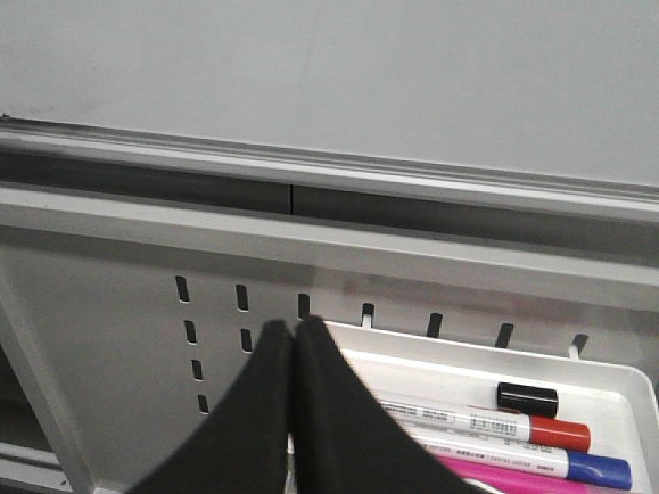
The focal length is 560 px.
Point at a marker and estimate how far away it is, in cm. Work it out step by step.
Position in the image: (472, 447)
Opposite edges: (515, 469), (520, 441)
Span in the image = √((520 - 515)² + (469 - 441)²) = 28 px
True span ≈ 1.5 cm
Distance = focal length · true span / span in the image = 560 · 1.5 / 28 = 30.0 cm
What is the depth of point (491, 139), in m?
0.249
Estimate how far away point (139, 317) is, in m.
0.385
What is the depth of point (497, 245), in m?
0.292
